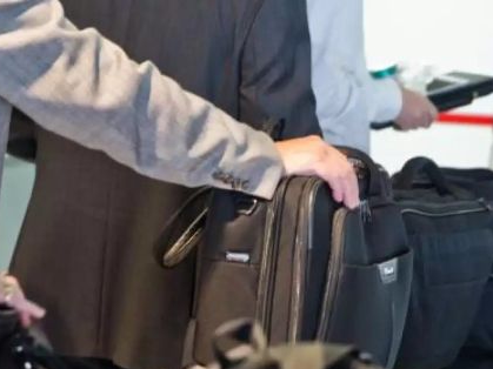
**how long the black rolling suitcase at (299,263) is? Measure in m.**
Approximately 0.40 metres.

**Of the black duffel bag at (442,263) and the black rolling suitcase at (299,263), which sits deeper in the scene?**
The more distant is the black duffel bag.

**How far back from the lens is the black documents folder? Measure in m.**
Approximately 4.28 metres.

